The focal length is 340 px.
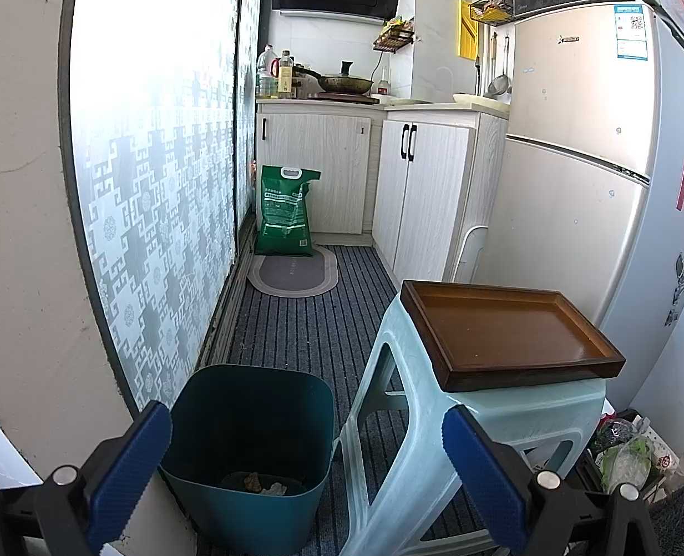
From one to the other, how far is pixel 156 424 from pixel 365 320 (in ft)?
3.57

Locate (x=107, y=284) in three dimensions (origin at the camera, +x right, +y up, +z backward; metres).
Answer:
(-0.256, -0.002, -0.310)

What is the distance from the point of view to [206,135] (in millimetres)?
696

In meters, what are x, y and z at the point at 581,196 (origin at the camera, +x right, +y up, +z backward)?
(0.406, 0.145, -0.458)

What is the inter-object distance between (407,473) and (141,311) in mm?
395

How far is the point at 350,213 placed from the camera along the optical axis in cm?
169.0

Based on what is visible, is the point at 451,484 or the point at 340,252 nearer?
the point at 451,484

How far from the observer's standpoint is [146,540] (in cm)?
24.5

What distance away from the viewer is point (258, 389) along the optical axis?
51.0 cm

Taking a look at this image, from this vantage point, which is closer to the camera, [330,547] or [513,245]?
[330,547]

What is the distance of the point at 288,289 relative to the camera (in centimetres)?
129.6

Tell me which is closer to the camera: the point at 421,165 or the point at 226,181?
the point at 226,181

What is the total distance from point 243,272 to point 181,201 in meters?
0.73

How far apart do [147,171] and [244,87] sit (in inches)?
46.01

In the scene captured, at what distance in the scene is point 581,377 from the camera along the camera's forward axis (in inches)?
12.23

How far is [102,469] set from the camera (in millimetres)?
58

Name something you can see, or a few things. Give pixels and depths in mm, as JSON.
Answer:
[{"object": "frosted sliding door", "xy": [158, 163], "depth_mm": 437}, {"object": "green sack", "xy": [285, 211], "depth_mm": 1523}, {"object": "pale green plastic stool", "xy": [425, 432], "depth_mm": 305}, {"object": "oval mat", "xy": [293, 273], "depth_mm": 1418}, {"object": "dark teal bin", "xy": [252, 458], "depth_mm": 575}, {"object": "dark striped carpet", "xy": [295, 330], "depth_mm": 1071}]

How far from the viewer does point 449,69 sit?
4.572ft
